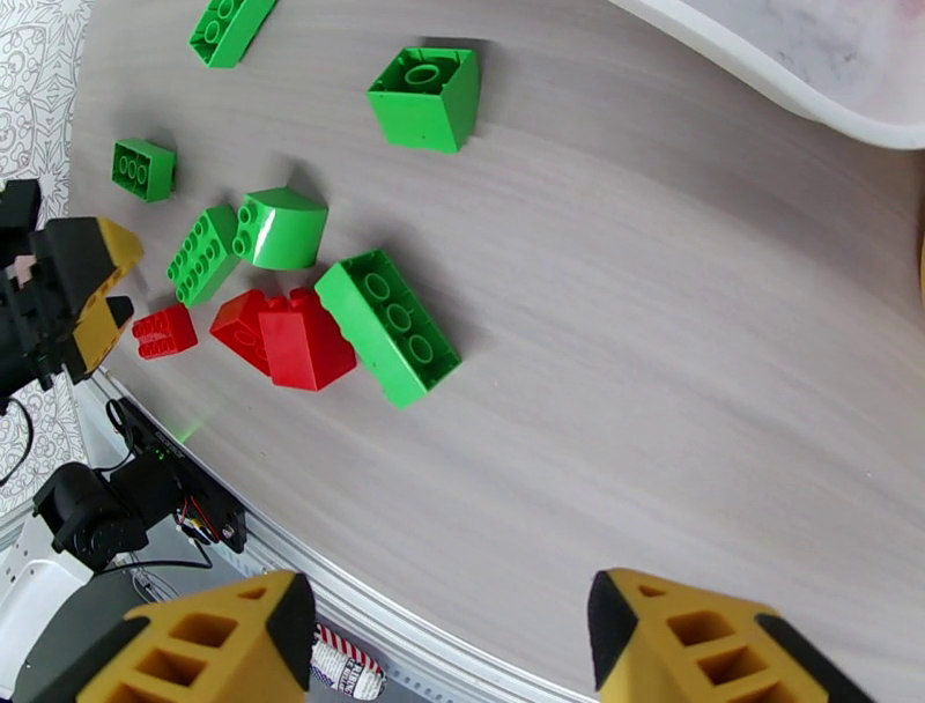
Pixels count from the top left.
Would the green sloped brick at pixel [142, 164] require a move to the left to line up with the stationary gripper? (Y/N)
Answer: N
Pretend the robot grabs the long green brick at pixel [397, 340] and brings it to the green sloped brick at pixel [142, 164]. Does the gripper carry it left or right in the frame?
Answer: left
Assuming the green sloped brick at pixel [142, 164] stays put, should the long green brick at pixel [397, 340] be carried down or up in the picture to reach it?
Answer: up
